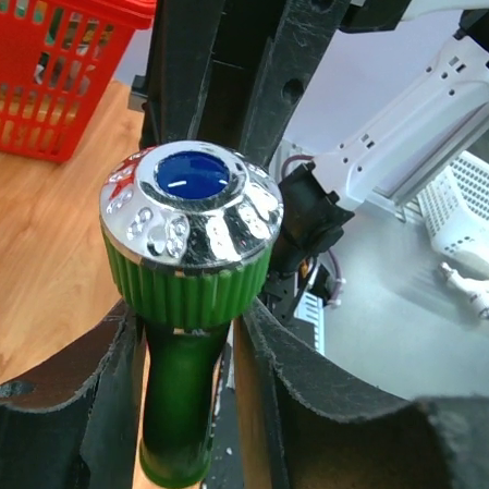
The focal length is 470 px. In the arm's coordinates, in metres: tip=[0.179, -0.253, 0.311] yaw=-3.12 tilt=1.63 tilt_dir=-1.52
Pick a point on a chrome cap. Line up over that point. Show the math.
Chrome cap: pixel (191, 202)
Going straight down, the gripper lands: below the picture
Offset right in the picture ≈ -0.019 m
Offset up in the picture ≈ -0.016 m (measured parallel to the ground, though from here the point appears above the landing spot)
Picture right, in the arm's axes = (cos(yaw), sin(yaw)) = (cos(-3.12), sin(-3.12)) = (-1.000, -0.022)
Picture up, in the arm's axes = (-sin(yaw), cos(yaw)) = (0.022, -1.000)
Move = offset right × picture right + offset up × picture up = -0.019 × (-1.000, -0.022) + (-0.016) × (0.022, -1.000) = (0.019, 0.016) m
New position = tip + move = (0.179, -0.253) + (0.019, 0.016) = (0.198, -0.237) m
Length of the move = √(0.019² + 0.016²) = 0.025 m
Already lined up (within 0.02 m)? 0.025 ≥ 0.02, so no
